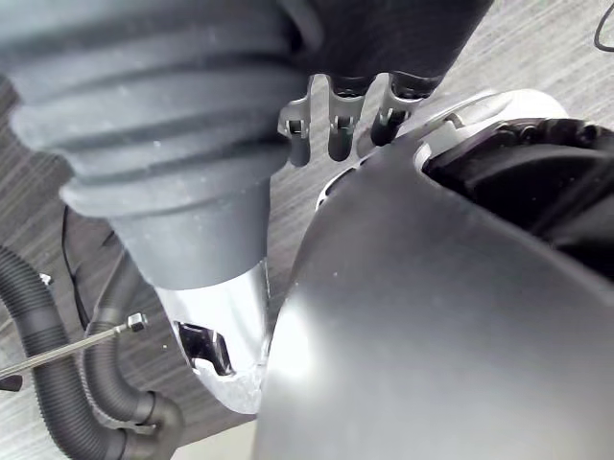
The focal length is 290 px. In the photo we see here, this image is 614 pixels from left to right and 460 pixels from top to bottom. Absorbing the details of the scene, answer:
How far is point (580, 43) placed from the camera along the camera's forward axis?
495mm

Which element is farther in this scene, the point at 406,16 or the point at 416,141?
the point at 416,141

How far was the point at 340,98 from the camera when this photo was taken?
0.389ft

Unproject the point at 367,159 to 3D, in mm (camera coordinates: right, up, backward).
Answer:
(35, 42, -152)

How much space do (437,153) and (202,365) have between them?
0.127m

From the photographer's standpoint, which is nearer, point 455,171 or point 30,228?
point 455,171

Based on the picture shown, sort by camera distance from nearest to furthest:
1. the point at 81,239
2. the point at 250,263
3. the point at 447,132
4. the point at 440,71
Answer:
the point at 250,263
the point at 440,71
the point at 447,132
the point at 81,239

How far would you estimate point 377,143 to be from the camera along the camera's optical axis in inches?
7.31

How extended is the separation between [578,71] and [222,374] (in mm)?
753

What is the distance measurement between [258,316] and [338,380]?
0.081ft

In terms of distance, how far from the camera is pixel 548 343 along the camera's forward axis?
0.112 ft

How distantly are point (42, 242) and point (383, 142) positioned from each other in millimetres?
959

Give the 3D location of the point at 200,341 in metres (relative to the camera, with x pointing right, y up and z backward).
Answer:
(-0.022, -0.022, -0.063)

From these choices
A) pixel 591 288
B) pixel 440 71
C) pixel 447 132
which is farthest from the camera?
pixel 447 132

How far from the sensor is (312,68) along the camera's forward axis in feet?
0.212

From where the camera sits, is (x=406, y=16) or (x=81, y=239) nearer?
(x=406, y=16)

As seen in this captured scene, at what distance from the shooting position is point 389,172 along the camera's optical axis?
0.120 m

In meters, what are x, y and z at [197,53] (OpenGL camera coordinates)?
(-0.014, 0.025, -0.038)

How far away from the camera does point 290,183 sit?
633 mm

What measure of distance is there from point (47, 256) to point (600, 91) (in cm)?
129.3

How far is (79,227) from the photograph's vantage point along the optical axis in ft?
2.448

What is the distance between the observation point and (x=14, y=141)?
0.726 m
